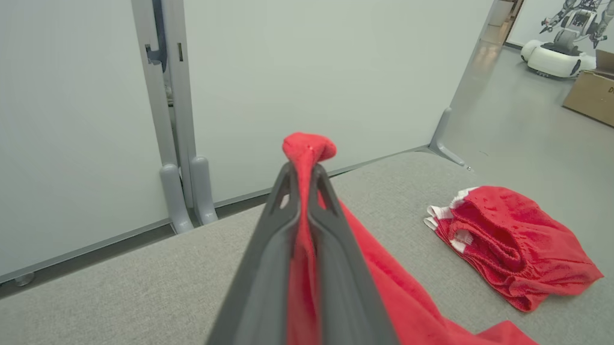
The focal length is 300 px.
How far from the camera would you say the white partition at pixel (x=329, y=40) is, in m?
Estimated at 0.691 meters.
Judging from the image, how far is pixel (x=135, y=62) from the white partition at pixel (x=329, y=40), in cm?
43.0 centimeters or so.
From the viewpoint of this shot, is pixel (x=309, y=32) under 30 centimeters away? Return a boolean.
False
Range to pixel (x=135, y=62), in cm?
It's 48.7 centimeters away.
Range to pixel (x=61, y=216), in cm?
It's about 55.4 centimeters away.
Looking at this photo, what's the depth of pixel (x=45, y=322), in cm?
Looks like 24.9 centimeters.
